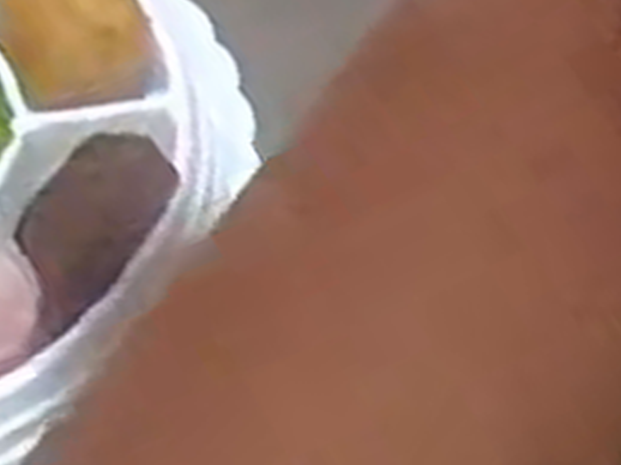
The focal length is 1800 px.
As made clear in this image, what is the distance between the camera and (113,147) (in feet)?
1.658

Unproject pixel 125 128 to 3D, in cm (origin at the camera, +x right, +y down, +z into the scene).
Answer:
(-5.2, -2.9, 50.7)

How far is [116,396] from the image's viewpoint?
32.0 cm

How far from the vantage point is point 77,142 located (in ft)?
1.640

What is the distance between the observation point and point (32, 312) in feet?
1.523

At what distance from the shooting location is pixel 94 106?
50.5cm

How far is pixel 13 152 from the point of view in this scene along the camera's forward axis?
19.52 inches

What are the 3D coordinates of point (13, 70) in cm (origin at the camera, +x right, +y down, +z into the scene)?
(-8.6, -4.7, 51.5)

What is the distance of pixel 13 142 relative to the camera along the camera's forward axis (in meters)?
0.497

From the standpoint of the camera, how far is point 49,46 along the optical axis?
520 mm

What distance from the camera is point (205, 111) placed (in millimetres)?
516
